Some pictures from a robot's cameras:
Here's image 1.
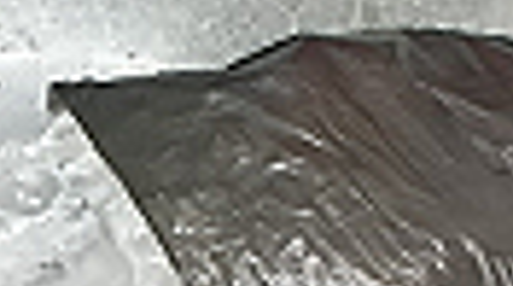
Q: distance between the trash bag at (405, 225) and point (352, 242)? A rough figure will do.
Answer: about 16 mm
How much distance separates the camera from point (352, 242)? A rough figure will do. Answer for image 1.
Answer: about 136 mm
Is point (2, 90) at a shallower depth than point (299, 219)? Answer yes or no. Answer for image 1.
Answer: no
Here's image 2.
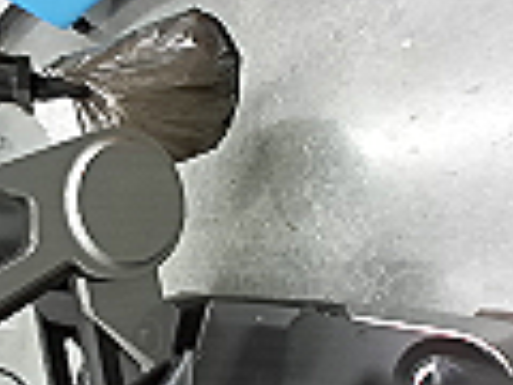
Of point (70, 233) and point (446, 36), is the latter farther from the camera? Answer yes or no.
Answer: yes
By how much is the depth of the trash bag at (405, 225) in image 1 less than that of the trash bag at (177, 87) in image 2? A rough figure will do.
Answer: 485 mm
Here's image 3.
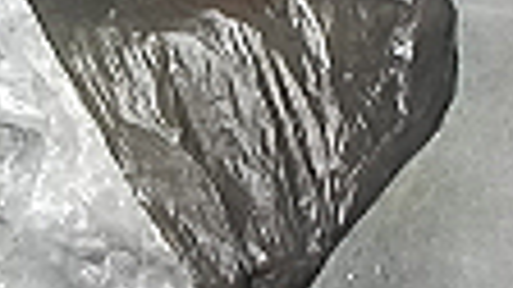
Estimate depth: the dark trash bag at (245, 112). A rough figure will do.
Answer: about 225 mm
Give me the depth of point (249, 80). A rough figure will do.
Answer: about 227 mm
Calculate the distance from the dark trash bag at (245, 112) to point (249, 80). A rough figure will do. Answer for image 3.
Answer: about 18 mm
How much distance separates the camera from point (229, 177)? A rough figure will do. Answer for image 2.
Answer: about 964 mm
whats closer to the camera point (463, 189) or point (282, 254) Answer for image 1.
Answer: point (282, 254)
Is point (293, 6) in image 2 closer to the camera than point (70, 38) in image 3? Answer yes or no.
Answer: no
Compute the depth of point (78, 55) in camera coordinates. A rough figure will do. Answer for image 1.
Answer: about 322 mm
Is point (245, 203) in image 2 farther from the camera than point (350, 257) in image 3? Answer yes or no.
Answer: yes
